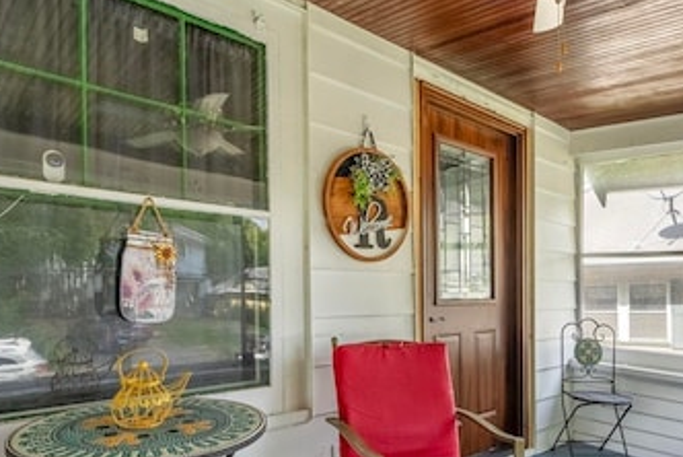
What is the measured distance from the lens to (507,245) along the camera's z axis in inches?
147

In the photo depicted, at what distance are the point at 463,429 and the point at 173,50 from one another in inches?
104

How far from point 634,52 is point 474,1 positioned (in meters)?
1.03

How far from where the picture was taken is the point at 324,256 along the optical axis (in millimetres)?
2640

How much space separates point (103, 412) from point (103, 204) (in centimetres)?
73

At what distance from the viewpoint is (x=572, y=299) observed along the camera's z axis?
4.07m

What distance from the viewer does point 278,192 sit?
254cm

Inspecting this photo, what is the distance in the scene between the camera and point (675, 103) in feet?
11.5

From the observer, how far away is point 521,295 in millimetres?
3659

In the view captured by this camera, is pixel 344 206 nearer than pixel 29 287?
No

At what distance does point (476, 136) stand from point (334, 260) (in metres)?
1.55

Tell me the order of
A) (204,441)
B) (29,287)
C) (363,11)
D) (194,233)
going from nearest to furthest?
(204,441), (29,287), (194,233), (363,11)

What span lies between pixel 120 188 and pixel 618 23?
229cm

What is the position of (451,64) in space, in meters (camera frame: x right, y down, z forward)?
(0.67, -0.93, 3.25)

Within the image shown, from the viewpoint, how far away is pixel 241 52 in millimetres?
2553

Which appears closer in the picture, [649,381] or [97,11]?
[97,11]

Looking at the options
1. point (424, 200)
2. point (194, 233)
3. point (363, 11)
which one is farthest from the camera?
point (424, 200)

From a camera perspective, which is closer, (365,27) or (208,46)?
(208,46)

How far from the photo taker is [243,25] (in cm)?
253

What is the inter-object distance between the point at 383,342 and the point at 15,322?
146cm

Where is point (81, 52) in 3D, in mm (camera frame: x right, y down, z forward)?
(-864, -580, 2152)

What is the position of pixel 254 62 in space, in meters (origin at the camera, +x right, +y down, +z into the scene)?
(-0.35, -0.70, 2.58)

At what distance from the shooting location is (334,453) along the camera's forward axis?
2.57 meters
